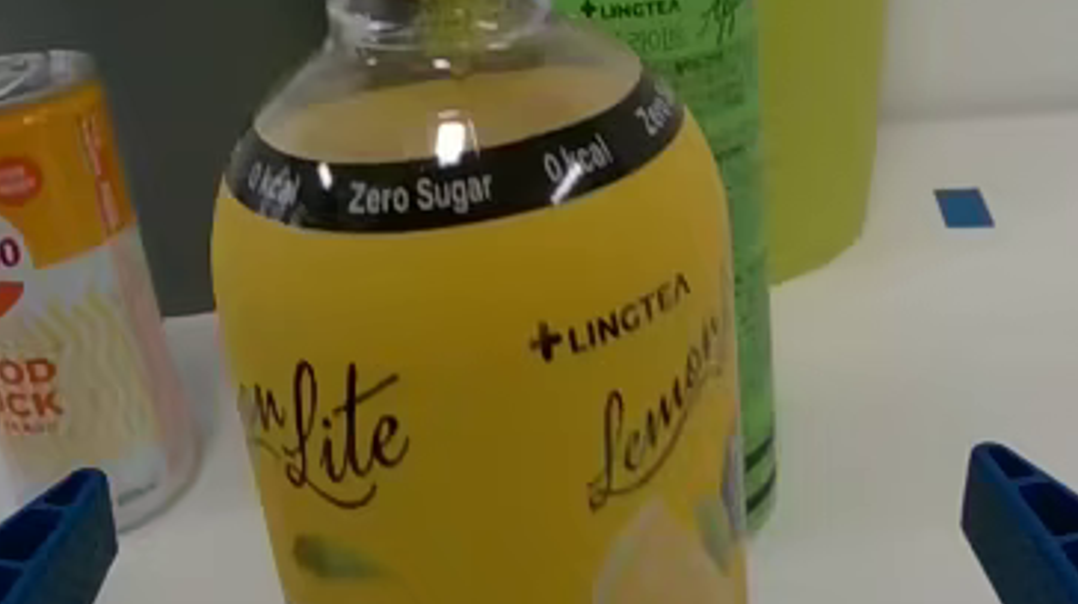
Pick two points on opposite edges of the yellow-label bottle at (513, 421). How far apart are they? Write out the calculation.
Actual size ≈ 5.9 cm
Edges: (246, 436), (737, 409)
Size in pixels = √((737 − 246)² + (436 − 409)²) = 492 px
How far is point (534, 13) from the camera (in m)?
0.129
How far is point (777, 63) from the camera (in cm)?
39.5
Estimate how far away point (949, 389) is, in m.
0.359
